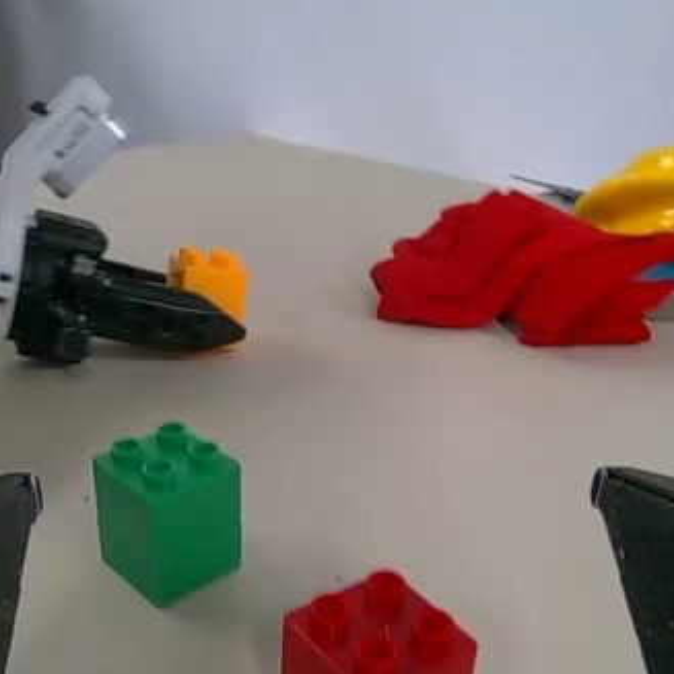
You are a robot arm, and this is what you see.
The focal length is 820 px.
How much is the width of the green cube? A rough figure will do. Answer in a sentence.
My estimate is 4 centimetres.
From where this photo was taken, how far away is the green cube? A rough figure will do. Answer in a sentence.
It's roughly 22 centimetres from the lens.
